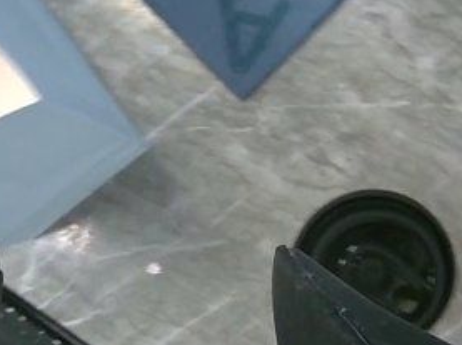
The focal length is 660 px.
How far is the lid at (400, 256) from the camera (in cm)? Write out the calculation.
True size ≈ 7.7 cm
Opposite edges: (328, 205), (450, 292)
Size in the image = √((450 − 328)² + (292 − 205)²) = 150 px
Depth = focal length × true size ÷ size in the image = 660 × 7.7 ÷ 150 = 33.9 cm
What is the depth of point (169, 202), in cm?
46.7
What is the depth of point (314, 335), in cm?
11.0
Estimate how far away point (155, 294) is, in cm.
46.9
